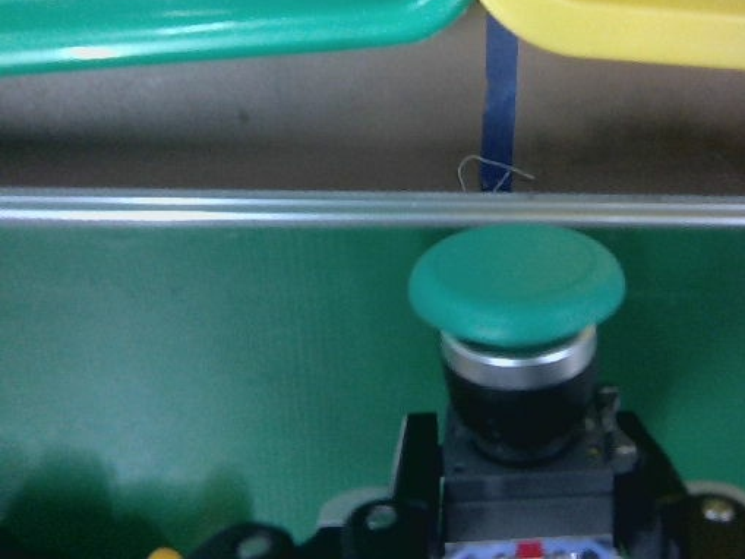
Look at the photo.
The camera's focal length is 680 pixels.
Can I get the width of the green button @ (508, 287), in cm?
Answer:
About 4.3 cm.
